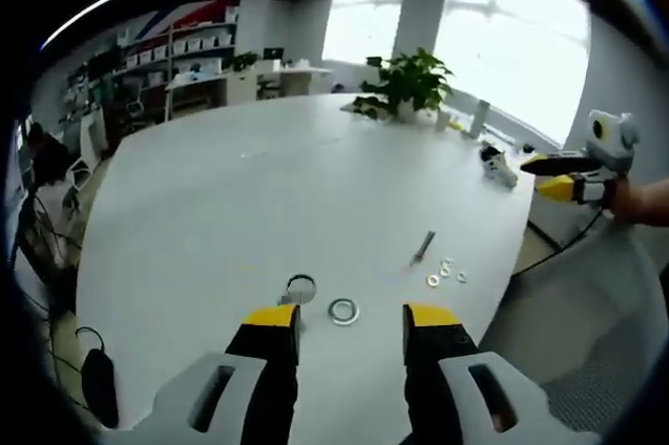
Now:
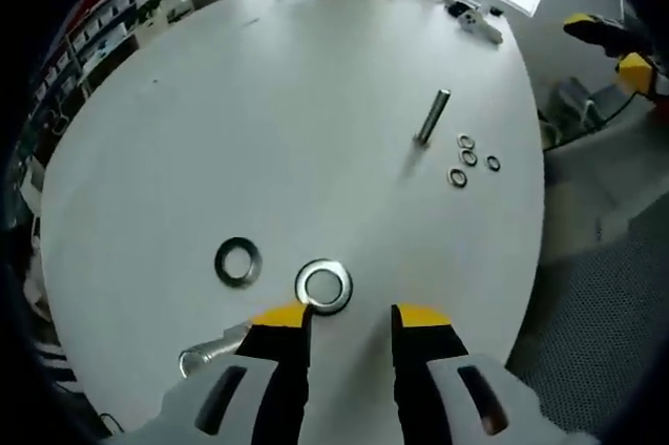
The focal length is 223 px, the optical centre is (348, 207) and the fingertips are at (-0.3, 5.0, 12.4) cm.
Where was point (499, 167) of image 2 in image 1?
[465, 281]
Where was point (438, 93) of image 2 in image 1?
[429, 232]
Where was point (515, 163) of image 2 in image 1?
[481, 280]
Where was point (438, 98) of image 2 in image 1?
[428, 234]
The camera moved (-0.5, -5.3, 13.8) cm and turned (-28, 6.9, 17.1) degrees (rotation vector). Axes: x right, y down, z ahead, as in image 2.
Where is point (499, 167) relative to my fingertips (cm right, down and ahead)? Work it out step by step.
Same point in image 1: (465, 281)
Lens distortion: significant, but it mostly cancels in the depth
Without the rotation = (465, 281) rotated by (28, -6.9, -17.1) degrees = (432, 138)
Disparity in x = 432 - 499 = -67 px
Pixels from centre = 432 - 348 = 84 px
Depth = (focal length · move right - pixels from centre · move ahead) / disparity = (223 · (-0.5) - 84 · 13.8) / (-67) = (-111.5 - 1159.2) / (-67) = -1270.7 / (-67) = 19.0 cm
Right of the camera ≈ 15.7 cm
Down from the camera ≈ -4.1 cm
Offset = (right, down, depth) - fingertips = (15.7, -4.1, 19.0) - (-0.3, 5.0, 12.4) = (16.0, -9.1, 6.6) cm
Between the fingers? no
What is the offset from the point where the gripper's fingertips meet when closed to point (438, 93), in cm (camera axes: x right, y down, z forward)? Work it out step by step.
Same point in image 1: (429, 232)
Lens distortion: too large to triangulate
Depth by eye ≈ 14.1 cm
Right of the camera ≈ 6.7 cm
Down from the camera ≈ -8.5 cm
Offset = (right, down, depth) - fingertips = (6.7, -8.5, 14.1) - (-0.3, 5.0, 12.4) = (7.0, -13.5, 1.7) cm
Between the fingers? no
